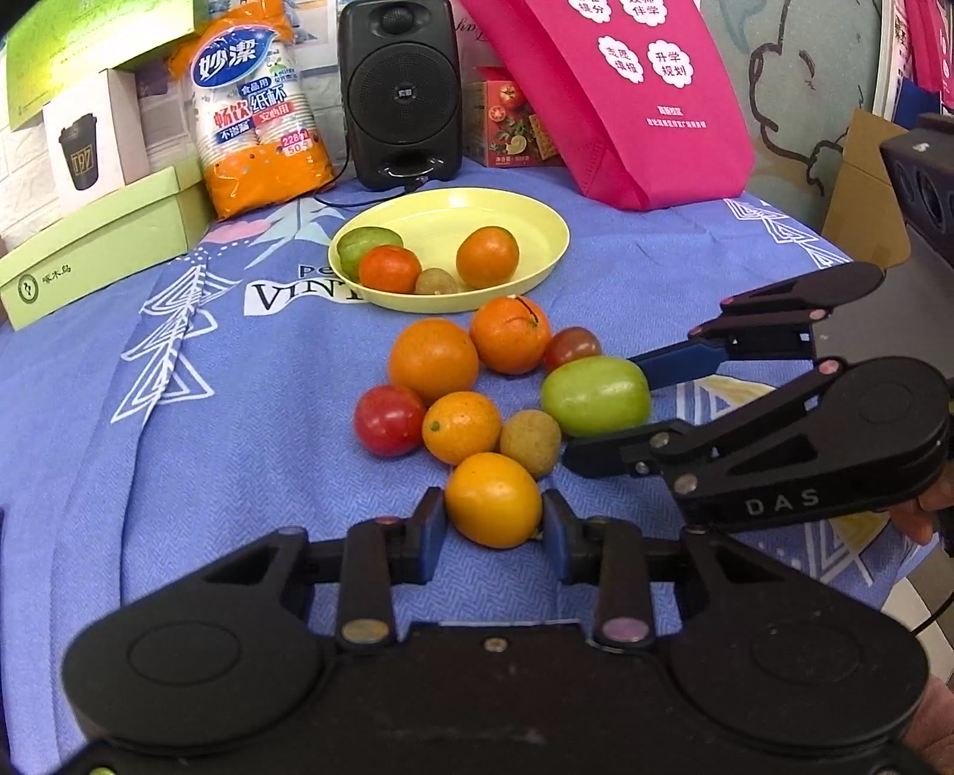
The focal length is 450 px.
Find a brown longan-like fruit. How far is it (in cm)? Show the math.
Location: (529, 443)
Opposite edges: (506, 419), (558, 459)
Span in the image = sqrt((558 - 506)^2 + (459 - 419)^2) = 66 px
Actual span ≈ 2.6 cm
Depth = focal length * actual span / span in the image = 450 * 2.6 / 66 = 17.7 cm
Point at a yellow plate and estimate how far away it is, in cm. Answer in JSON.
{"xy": [537, 227], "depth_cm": 35.3}
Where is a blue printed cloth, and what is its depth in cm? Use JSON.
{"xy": [179, 448], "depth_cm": 18.2}
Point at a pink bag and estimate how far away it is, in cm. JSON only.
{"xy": [644, 102], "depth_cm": 39.9}
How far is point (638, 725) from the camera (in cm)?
4.0
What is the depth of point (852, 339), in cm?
11.6
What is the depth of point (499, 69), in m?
0.432
